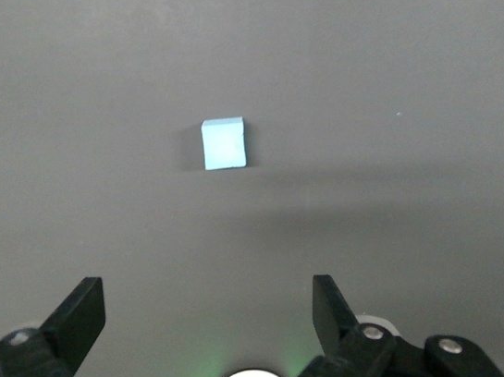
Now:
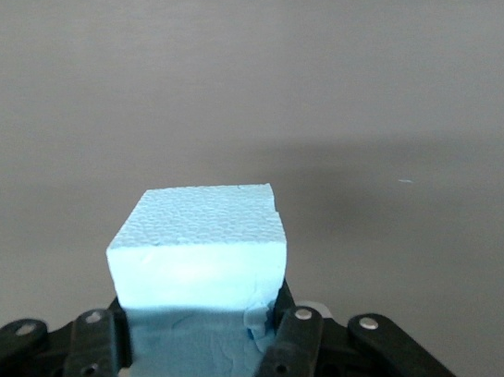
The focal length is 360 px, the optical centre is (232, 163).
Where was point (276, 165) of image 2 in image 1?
[305, 102]
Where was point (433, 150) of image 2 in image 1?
[417, 91]
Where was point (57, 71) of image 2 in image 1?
[146, 31]
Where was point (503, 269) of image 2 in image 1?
[468, 181]
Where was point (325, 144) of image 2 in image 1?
[341, 86]
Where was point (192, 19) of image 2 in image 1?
out of view
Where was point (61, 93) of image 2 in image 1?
[148, 48]
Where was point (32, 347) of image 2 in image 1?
on the gripper
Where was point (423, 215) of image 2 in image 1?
[410, 140]
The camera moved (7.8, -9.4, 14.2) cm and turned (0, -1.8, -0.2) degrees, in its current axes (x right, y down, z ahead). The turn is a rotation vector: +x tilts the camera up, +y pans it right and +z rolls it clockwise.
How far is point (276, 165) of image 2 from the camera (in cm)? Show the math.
Match in image 1: (305, 102)
Lens distortion: small
Without the rotation = (305, 102) rotated by (0, 1.8, 0.2) degrees = (317, 102)
Parallax in y = 102 - 165 = -63 px
Pixels from centre = 102 - 163 = -61 px
Depth = (focal length · move down - pixels from centre · move ahead) / parallax = (360 · (-9.4) - (-61) · 14.2) / (-63) = (-3384 - (-866.2)) / (-63) = -2517.8 / (-63) = 40.0 cm
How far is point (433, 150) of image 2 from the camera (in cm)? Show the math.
Match in image 1: (417, 91)
Lens distortion: small
Without the rotation = (417, 91) rotated by (0, 1.8, 0.2) degrees = (432, 90)
Parallax in y = 90 - 150 = -60 px
Pixels from centre = 90 - 163 = -73 px
Depth = (focal length · move down - pixels from centre · move ahead) / parallax = (360 · (-9.4) - (-73) · 14.2) / (-60) = (-3384 - (-1036.6)) / (-60) = -2347.4 / (-60) = 39.1 cm
